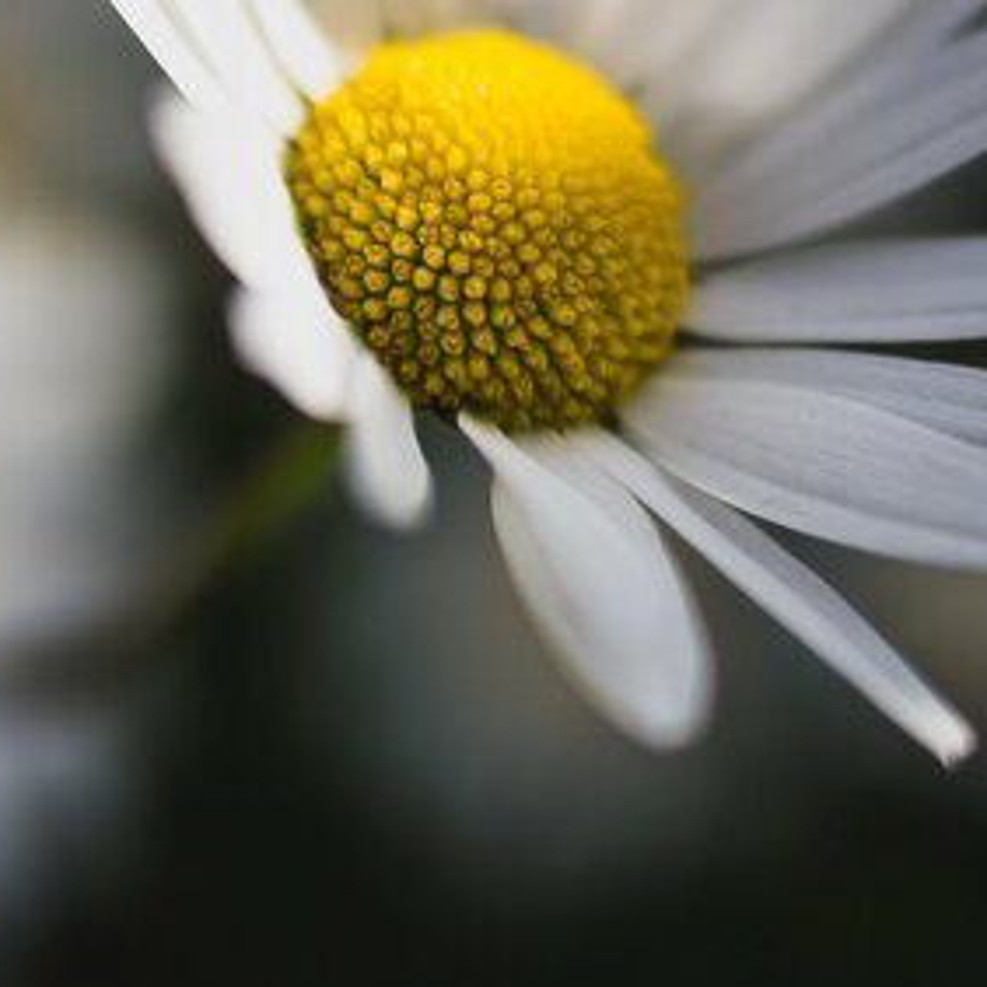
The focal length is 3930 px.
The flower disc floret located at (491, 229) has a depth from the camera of 5in.
